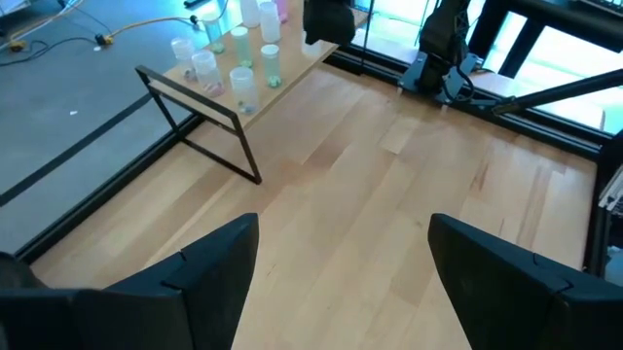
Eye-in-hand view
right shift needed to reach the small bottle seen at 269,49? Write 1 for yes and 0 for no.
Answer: 0
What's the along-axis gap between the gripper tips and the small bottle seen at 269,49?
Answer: approximately 400 mm
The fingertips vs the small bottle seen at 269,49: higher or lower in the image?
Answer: lower
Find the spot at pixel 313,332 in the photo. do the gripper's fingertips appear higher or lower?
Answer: higher
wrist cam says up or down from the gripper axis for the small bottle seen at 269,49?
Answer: up
